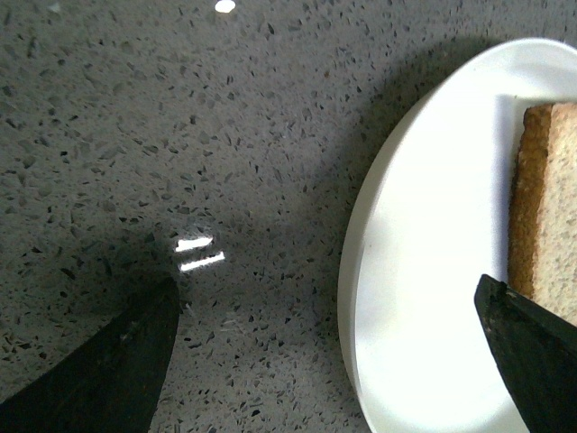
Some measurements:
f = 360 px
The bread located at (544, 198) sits 0.113 m from the gripper's fingertips.
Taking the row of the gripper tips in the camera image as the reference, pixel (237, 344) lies below it.
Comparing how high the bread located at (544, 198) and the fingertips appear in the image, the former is higher.
